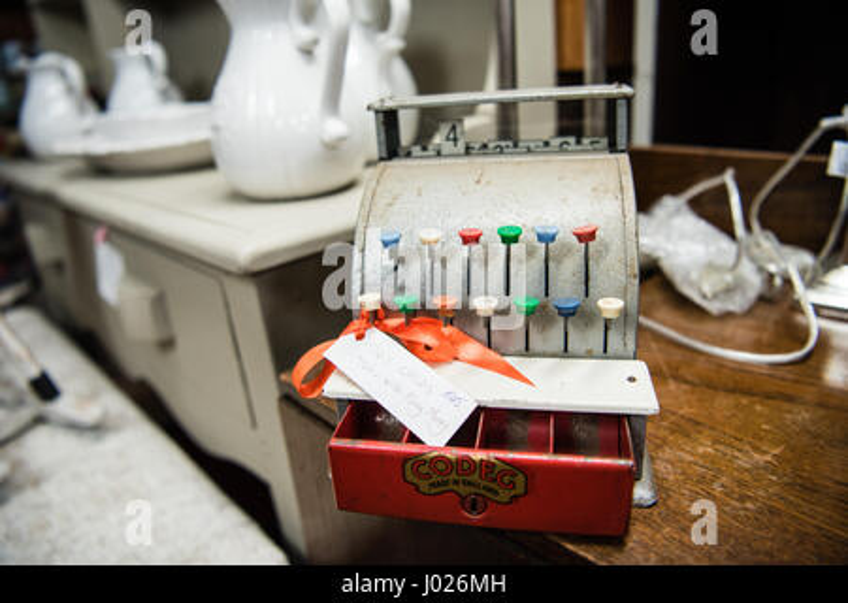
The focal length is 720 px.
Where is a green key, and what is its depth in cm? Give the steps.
Position in the image: (509, 242)
Endpoints: (505, 294), (511, 227)
Span in pixels = sqrt((511 - 505)^2 + (294 - 227)^2) = 67 px
Real span ≈ 3.3 cm
Depth = focal length * real span / span in pixels = 720 * 3.3 / 67 = 35.5 cm
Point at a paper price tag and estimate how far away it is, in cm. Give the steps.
Position in the image: (402, 385)
Endpoints: (340, 340), (458, 426)
Span in pixels = sqrt((458 - 340)^2 + (426 - 340)^2) = 146 px
Real span ≈ 7.1 cm
Depth = focal length * real span / span in pixels = 720 * 7.1 / 146 = 35.0 cm
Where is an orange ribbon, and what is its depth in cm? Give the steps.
Position in the image: (413, 342)
Endpoints: (298, 360), (526, 377)
Span in pixels = sqrt((526 - 298)^2 + (377 - 360)^2) = 229 px
Real span ≈ 11.6 cm
Depth = focal length * real span / span in pixels = 720 * 11.6 / 229 = 36.5 cm
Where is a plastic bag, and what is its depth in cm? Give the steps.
Position in the image: (698, 259)
Endpoints: (639, 213), (750, 306)
Span in pixels = sqrt((750 - 639)^2 + (306 - 213)^2) = 145 px
Real span ≈ 10.8 cm
Depth = focal length * real span / span in pixels = 720 * 10.8 / 145 = 53.6 cm
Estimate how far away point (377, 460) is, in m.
0.333
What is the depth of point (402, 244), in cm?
38.2
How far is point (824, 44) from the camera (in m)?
0.693
